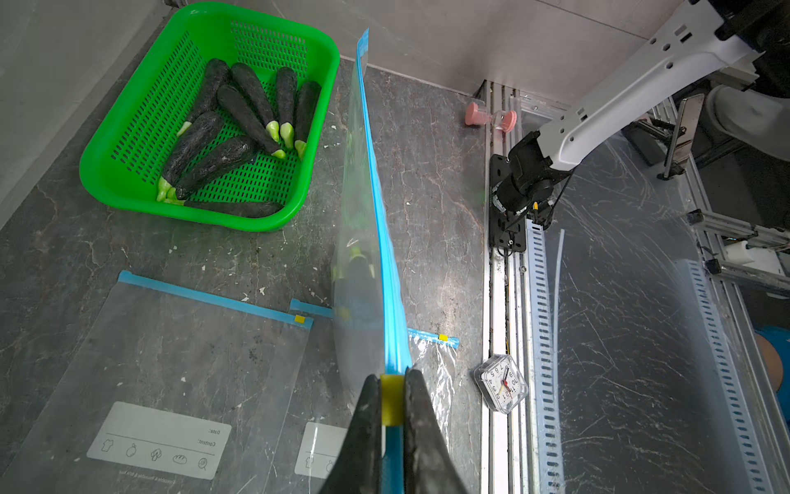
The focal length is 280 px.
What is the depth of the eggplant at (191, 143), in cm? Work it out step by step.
True size ≈ 14.1 cm
Opposite edges: (157, 185), (217, 113)
Apparent size = √((217 − 157)² + (185 − 113)²) = 94 px
Depth = focal length × true size ÷ apparent size = 280 × 14.1 ÷ 94 = 42.0 cm
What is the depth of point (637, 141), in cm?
69.2
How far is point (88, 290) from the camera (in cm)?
36.7
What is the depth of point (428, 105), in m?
0.617
